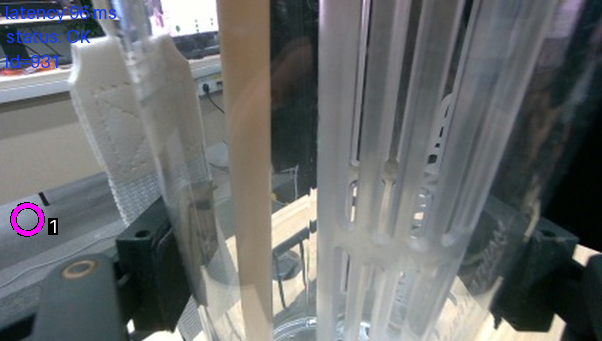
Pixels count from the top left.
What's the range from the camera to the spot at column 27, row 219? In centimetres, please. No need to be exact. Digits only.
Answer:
161
